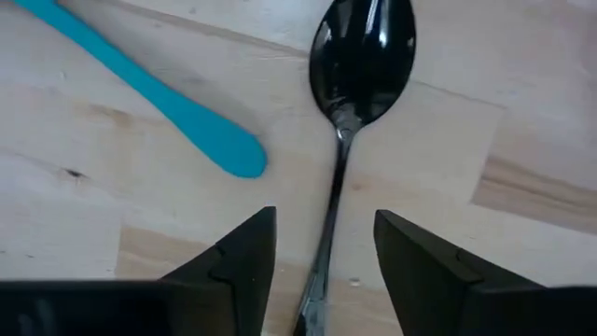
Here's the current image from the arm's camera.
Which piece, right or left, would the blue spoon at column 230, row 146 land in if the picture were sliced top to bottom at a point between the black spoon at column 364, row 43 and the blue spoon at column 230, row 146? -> left
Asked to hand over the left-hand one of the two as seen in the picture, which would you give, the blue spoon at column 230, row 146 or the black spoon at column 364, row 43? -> the blue spoon
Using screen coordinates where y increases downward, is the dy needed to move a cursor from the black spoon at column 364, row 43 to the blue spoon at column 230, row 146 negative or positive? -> positive
